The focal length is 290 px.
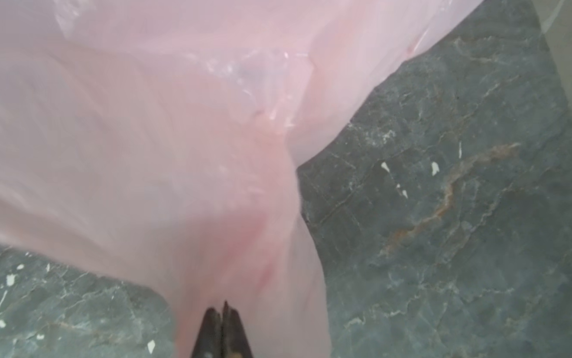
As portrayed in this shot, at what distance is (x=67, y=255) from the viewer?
0.498ft

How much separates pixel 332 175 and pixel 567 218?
0.230 metres

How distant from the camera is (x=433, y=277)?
24.9cm

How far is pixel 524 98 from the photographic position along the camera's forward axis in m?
0.322

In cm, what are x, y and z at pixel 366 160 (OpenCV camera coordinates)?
(5.9, -1.4, 24.1)

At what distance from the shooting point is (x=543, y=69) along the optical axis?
1.114 feet

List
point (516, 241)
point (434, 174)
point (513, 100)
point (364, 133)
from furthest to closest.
point (513, 100), point (516, 241), point (434, 174), point (364, 133)

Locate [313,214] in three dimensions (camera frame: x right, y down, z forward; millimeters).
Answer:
(17, 22, 216)

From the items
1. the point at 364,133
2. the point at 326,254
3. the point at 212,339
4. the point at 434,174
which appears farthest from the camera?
the point at 434,174

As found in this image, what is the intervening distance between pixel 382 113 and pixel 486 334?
0.170 metres

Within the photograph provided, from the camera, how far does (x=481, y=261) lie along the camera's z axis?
0.886 feet

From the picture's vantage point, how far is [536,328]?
0.920ft

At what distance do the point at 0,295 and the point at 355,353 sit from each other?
216 mm

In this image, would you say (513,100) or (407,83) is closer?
(407,83)

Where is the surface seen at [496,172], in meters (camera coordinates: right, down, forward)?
(0.175, -0.007, 0.293)

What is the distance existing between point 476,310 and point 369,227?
0.333ft

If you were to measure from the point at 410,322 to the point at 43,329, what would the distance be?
0.771 feet

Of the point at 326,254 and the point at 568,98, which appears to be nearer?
the point at 326,254

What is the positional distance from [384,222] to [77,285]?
21.0 centimetres

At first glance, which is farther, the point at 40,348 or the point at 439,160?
the point at 439,160

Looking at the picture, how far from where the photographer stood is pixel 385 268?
0.765 ft

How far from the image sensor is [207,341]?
7.4 centimetres

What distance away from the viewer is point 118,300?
0.157 m
